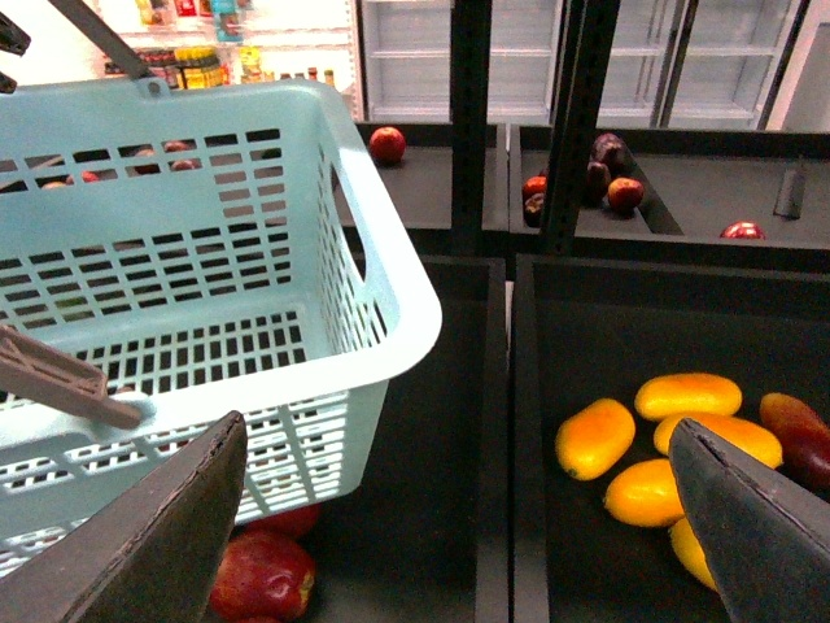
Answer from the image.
[INFO] the basket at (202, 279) ahead of fingertips along the gripper's pointing direction: 33 cm
[INFO] jaws-to-black fruit bin at (410, 548) translation: Left by 1 cm, down by 37 cm, forward by 24 cm
[INFO] the basket left-right relation to gripper: Left
